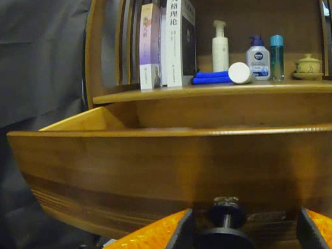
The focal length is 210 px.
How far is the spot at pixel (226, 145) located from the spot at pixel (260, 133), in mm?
About 22 millimeters
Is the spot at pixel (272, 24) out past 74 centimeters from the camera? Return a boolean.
False
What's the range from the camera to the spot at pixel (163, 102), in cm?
About 44.5 centimeters
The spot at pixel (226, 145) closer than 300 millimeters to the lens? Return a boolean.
True
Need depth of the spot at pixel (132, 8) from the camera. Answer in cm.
About 48.4 centimeters
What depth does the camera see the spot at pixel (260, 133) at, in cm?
About 11.3 centimeters
